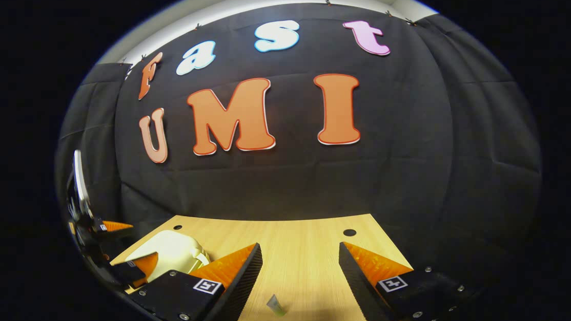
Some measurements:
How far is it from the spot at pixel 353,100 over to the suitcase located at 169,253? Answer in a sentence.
As the crow flies, the spot at pixel 353,100 to the suitcase located at 169,253 is 801 millimeters.
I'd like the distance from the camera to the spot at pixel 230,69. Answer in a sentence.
From the lens, the spot at pixel 230,69 is about 528 millimeters away.
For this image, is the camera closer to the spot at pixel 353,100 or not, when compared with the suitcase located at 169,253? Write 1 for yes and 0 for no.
0
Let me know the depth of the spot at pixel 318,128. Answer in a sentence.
The camera is separated from the spot at pixel 318,128 by 569 millimeters.
